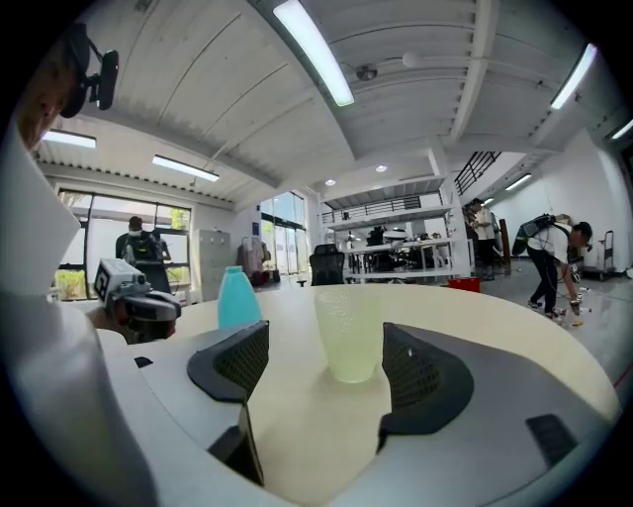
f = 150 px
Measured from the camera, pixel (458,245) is 1.69 m away.
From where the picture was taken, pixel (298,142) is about 2.19 m away.
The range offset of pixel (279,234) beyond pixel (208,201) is 2.49 m.
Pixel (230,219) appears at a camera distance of 4.27 m.
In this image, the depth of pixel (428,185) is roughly 1.85 m.
